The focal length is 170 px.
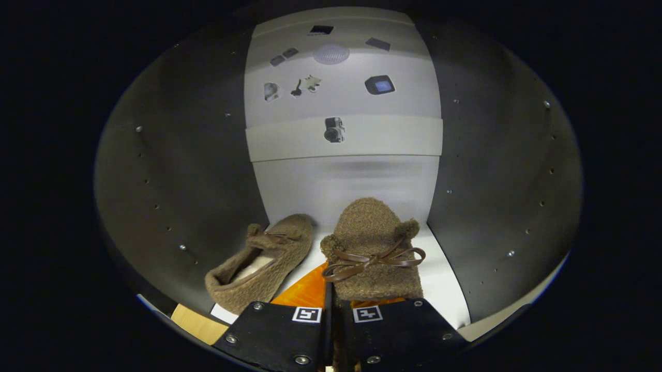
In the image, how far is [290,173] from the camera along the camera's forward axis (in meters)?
0.29

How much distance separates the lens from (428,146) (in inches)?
9.58

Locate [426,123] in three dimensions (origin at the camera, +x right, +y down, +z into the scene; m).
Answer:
(0.149, -0.130, 0.226)

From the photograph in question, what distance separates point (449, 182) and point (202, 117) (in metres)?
0.38

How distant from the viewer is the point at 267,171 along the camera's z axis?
298 mm

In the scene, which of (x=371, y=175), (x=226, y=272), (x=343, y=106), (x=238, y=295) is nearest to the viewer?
(x=238, y=295)

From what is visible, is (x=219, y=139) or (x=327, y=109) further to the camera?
(x=327, y=109)

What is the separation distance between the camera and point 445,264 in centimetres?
19.8

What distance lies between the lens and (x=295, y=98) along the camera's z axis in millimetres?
236

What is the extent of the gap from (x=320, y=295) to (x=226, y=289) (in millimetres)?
107

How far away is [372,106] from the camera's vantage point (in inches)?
9.07

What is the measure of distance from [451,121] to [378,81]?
135mm

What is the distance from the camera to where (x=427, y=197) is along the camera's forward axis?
288 millimetres

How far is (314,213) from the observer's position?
13.00 inches

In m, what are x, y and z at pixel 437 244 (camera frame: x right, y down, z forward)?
(0.180, 0.104, 0.248)

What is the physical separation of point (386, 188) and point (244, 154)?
264 mm

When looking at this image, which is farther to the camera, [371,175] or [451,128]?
[371,175]
